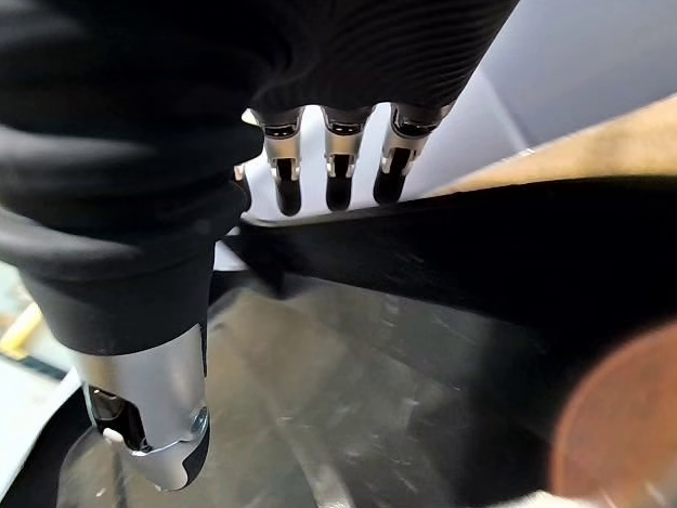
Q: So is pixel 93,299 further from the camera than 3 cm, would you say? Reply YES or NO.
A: YES
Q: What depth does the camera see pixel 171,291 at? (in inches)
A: Close to 2.6 in.
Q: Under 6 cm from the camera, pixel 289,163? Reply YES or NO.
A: NO
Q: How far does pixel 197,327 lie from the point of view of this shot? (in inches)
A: Maybe 3.1 in.
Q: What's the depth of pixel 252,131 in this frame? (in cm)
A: 6.3 cm from the camera.
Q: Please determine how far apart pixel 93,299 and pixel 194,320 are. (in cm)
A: Just about 2.1 cm.
